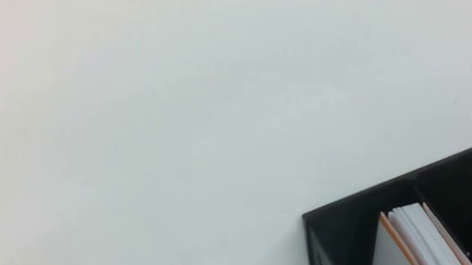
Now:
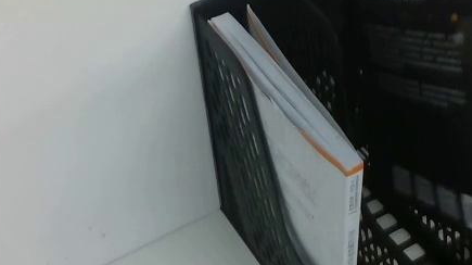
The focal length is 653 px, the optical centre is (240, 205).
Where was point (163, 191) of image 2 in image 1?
out of view
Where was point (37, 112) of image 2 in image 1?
out of view
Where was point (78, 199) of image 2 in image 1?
out of view
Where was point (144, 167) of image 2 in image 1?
out of view
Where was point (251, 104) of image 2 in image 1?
out of view
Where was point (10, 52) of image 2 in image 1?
out of view
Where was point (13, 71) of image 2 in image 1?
out of view
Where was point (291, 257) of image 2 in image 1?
out of view
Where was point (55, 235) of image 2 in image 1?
out of view
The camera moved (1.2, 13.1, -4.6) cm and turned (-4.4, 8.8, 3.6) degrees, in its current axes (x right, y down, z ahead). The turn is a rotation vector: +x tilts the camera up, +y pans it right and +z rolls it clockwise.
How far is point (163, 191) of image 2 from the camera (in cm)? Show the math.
In image 1: out of view, so can't triangulate
Estimated depth ≈ 68.1 cm
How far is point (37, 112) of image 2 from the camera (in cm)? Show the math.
In image 1: out of view, so can't triangulate
Estimated depth ≈ 53.8 cm
